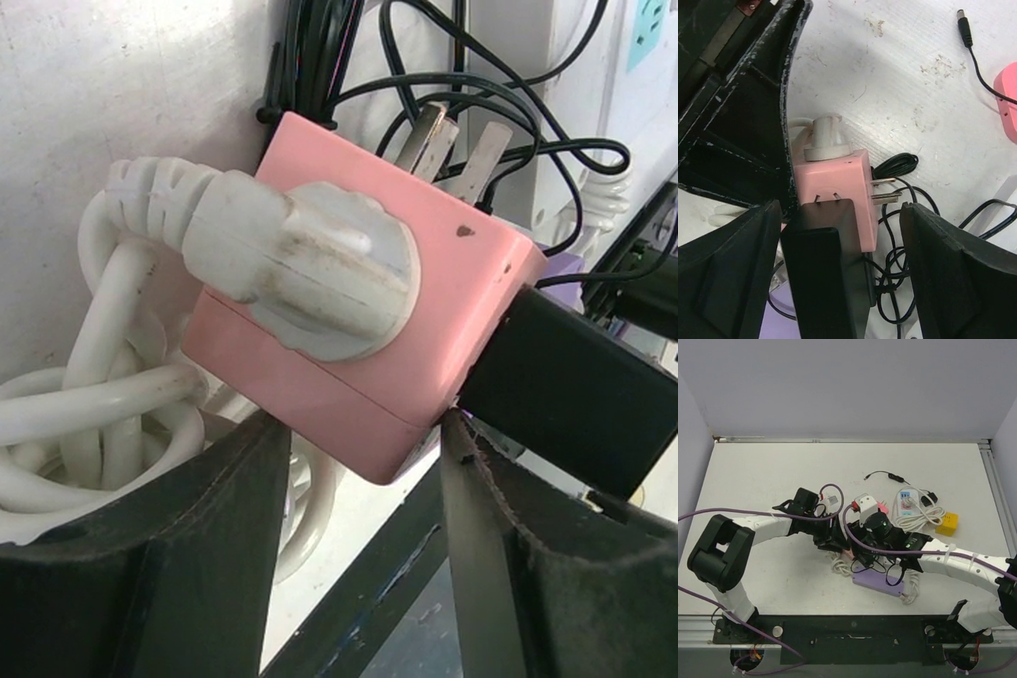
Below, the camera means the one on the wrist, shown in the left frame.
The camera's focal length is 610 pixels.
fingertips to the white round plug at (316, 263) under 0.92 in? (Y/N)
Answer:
N.
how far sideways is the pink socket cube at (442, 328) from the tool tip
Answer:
Right 1.7 cm.
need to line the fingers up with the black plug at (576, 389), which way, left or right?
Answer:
Right.
